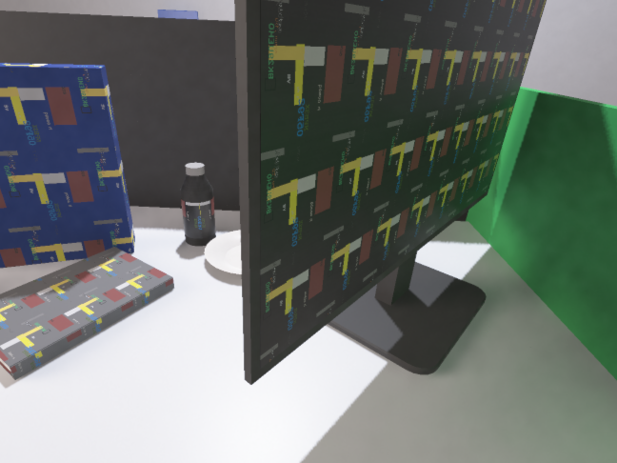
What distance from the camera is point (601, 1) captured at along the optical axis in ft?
6.88

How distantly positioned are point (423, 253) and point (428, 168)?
280 millimetres

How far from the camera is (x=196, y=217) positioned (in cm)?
61.6

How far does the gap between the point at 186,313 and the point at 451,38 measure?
429mm

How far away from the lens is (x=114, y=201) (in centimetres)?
56.0

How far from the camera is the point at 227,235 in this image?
651 mm

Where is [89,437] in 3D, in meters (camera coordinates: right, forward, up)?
(-0.197, 0.323, -0.186)

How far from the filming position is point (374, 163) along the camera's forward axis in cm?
31.7

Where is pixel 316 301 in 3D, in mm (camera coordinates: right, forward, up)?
(7, 318, -60)

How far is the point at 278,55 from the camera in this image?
19.5 centimetres

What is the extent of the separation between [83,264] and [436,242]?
23.60 inches

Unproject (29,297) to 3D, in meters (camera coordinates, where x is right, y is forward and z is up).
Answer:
(-0.356, 0.459, -0.085)

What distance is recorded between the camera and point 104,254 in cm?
56.2

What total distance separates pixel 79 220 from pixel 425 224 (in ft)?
1.65

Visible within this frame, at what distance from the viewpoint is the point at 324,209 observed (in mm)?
279

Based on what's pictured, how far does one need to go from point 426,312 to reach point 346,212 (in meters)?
0.26

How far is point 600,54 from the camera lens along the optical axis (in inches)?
86.11
